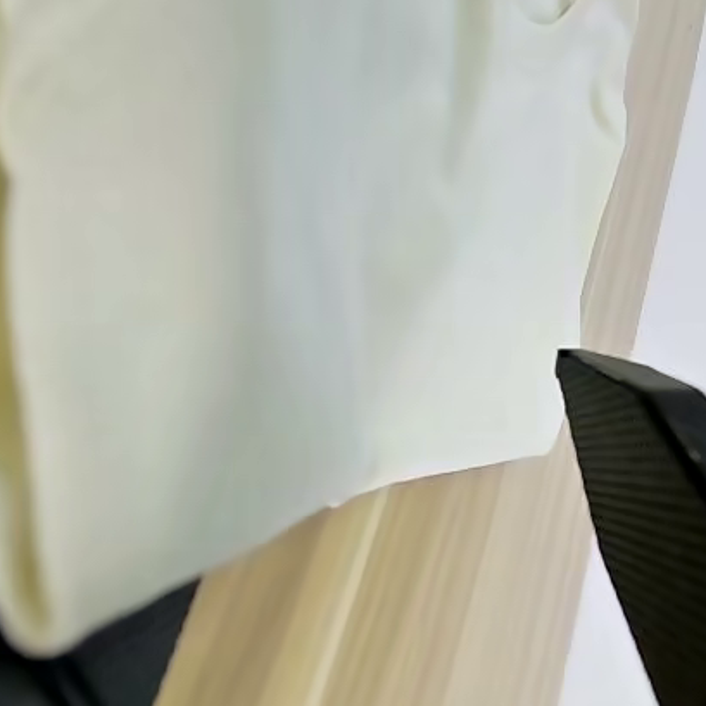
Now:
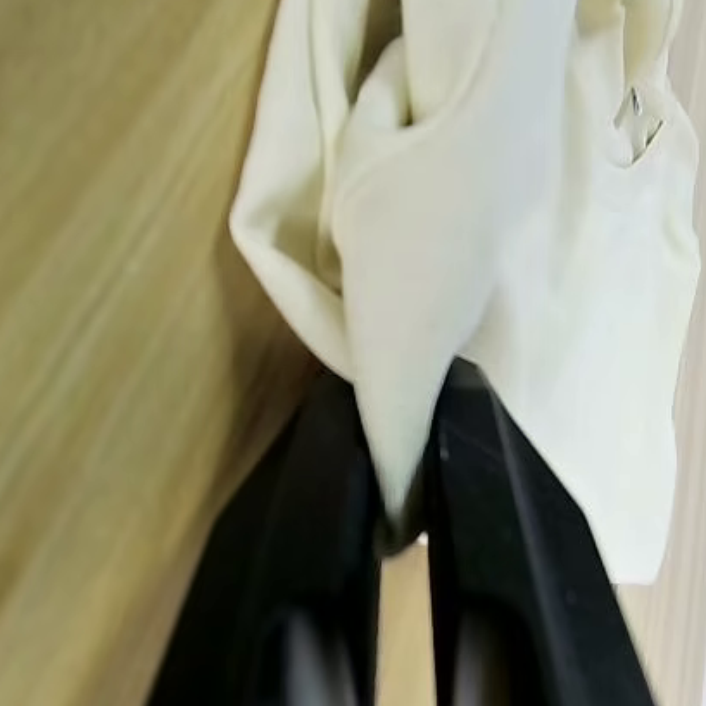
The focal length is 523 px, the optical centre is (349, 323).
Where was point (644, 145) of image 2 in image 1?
out of view
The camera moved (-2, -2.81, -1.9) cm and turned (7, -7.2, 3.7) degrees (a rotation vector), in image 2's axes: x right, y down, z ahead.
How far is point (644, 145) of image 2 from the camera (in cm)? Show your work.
In image 1: out of view, so can't triangulate
Depth ≈ 20.1 cm
